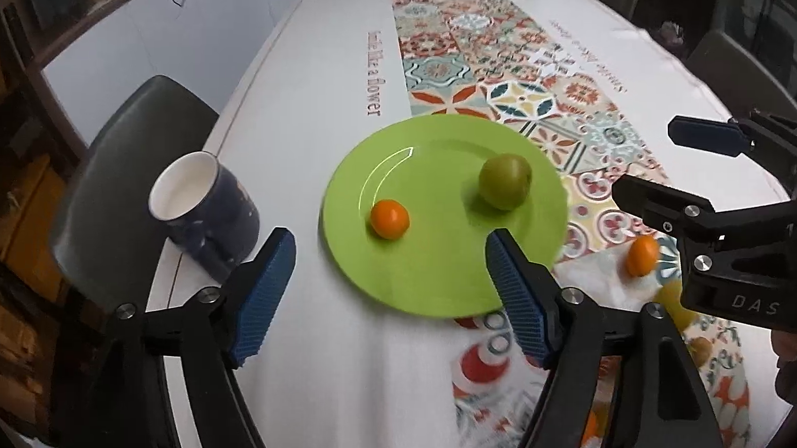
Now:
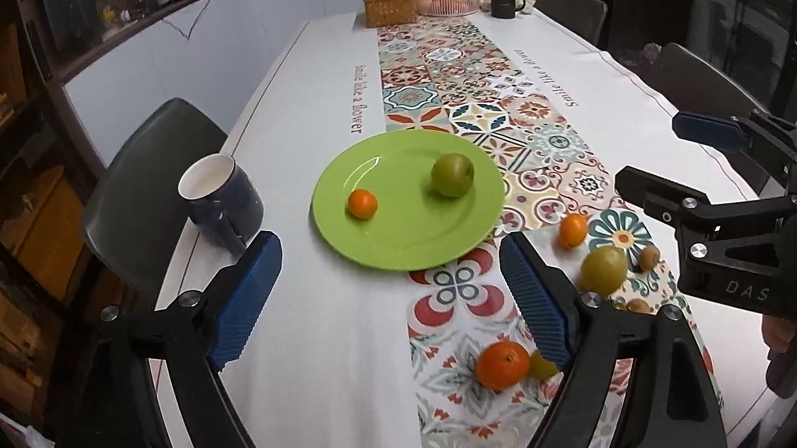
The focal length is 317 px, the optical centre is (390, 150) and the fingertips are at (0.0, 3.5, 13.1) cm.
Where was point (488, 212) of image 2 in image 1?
[551, 231]
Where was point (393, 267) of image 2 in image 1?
[433, 311]
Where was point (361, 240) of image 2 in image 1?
[389, 270]
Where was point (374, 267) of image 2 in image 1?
[409, 310]
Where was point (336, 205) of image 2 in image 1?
[355, 217]
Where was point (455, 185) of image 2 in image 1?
[511, 196]
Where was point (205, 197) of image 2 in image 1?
[182, 217]
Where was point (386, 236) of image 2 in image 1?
[422, 263]
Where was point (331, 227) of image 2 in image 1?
[348, 251]
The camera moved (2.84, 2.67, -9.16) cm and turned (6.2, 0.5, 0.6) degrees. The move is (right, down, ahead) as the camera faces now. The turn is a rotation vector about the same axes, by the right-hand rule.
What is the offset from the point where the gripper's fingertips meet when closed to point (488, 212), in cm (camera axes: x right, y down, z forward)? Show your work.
Match in image 1: (551, 231)
Lens distortion: too large to triangulate
Depth by eye ≈ 31.4 cm
Right of the camera ≈ 10.2 cm
Down from the camera ≈ 6.4 cm
From the fingertips = (right, down, depth) − fingertips = (10.2, 6.4, 31.4) − (0.0, 3.5, 13.1) = (10.2, 2.9, 18.3) cm
Would closing now pinch that exact spot? no
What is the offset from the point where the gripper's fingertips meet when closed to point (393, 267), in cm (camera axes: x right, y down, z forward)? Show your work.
Match in image 1: (433, 311)
Lens distortion: too large to triangulate
Depth by eye ≈ 27.6 cm
Right of the camera ≈ 0.3 cm
Down from the camera ≈ 10.6 cm
From the fingertips = (right, down, depth) − fingertips = (0.3, 10.6, 27.6) − (0.0, 3.5, 13.1) = (0.3, 7.1, 14.5) cm
Would closing now pinch that exact spot? no
